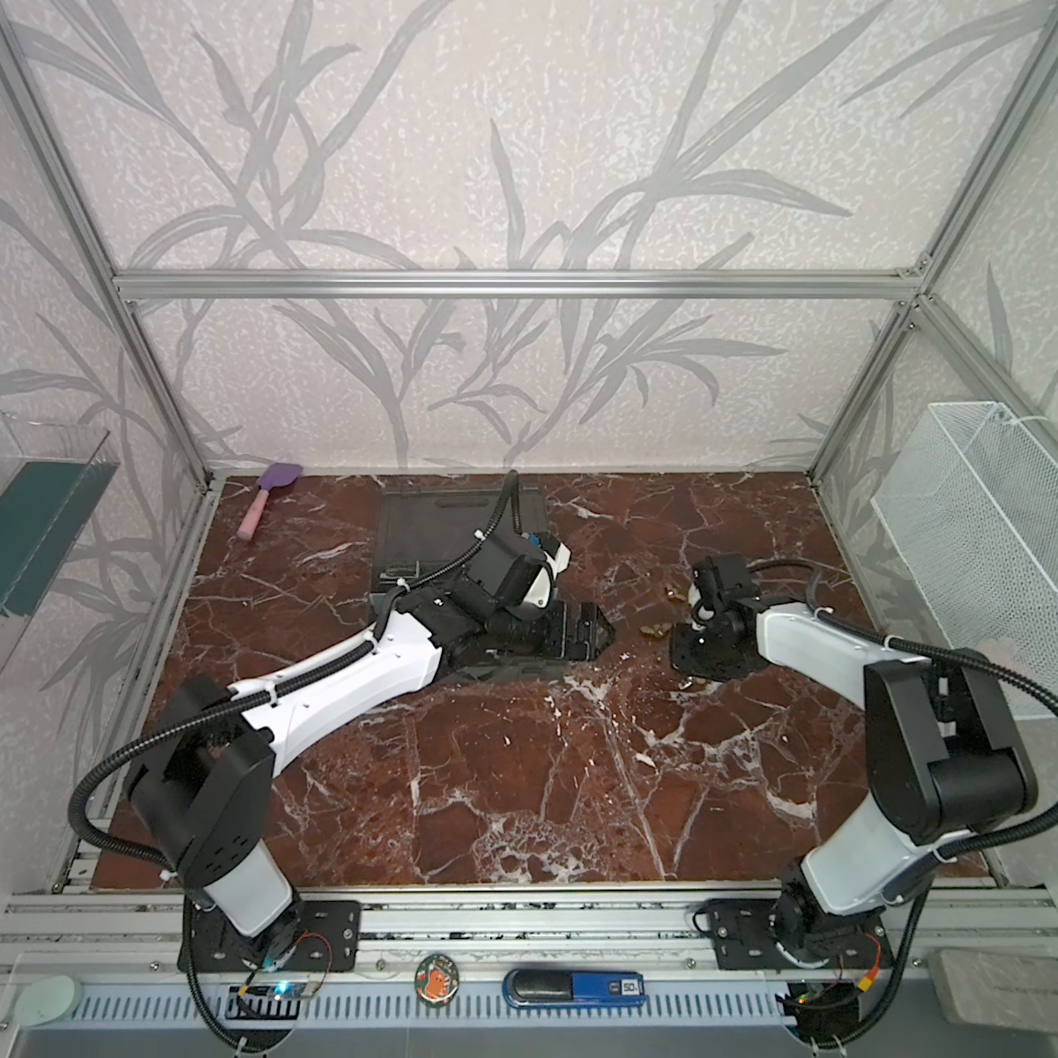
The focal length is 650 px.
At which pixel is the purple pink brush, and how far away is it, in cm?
(279, 475), 124.9 cm
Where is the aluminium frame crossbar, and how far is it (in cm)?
(136, 286), 96.2 cm
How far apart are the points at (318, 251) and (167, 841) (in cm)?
79.6
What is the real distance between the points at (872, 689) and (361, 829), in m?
0.622
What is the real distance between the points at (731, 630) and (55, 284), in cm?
96.8
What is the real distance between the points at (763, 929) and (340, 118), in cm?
110.5
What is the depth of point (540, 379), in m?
1.132
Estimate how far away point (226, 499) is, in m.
1.212
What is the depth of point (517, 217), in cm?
91.8
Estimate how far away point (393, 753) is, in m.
0.899
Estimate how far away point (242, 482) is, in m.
1.238
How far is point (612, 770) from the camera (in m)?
0.885
